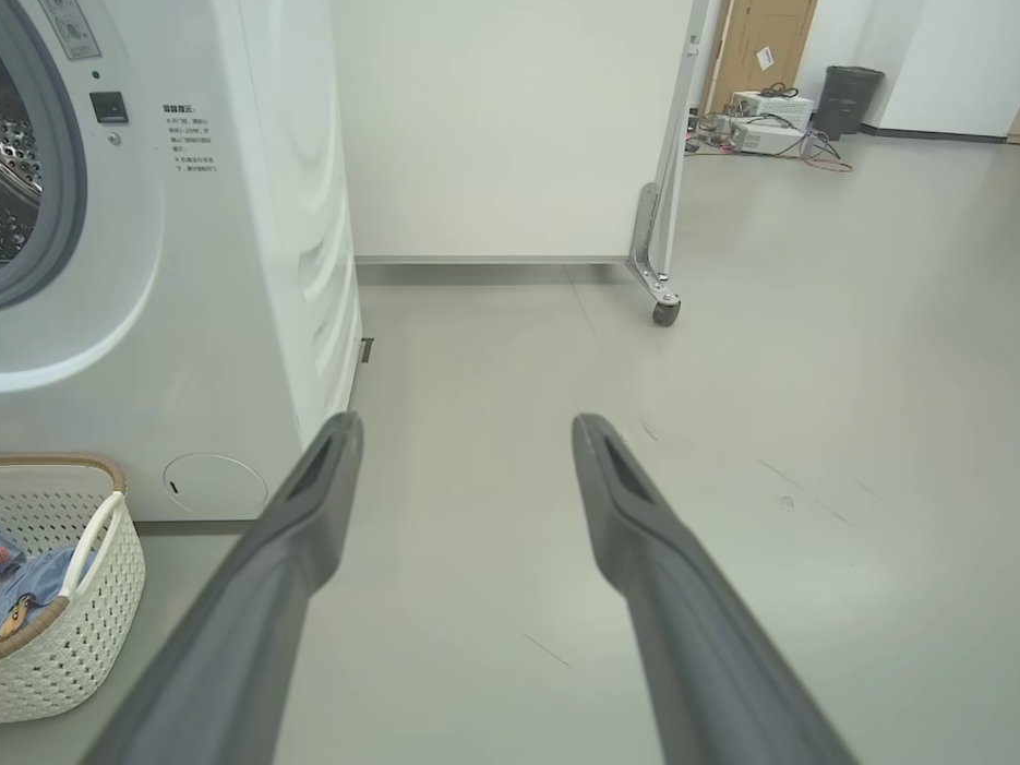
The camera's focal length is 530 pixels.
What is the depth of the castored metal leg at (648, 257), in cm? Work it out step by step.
Physical size ≈ 24.7 cm
Edge pixels: (639, 203), (660, 325)
Size in pixels = √((660 − 639)² + (325 − 203)²) = 124 px
Distance = focal length × physical size ÷ size in pixels = 530 × 24.7 ÷ 124 = 105.6 cm
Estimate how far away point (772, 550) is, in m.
0.61
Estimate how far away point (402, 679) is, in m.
0.50
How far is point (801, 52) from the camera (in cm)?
232.0
